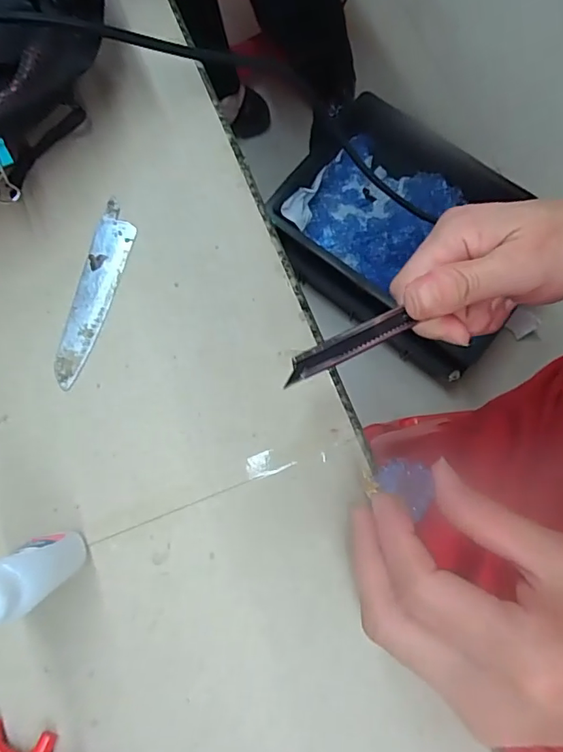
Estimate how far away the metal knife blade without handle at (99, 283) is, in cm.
26.7
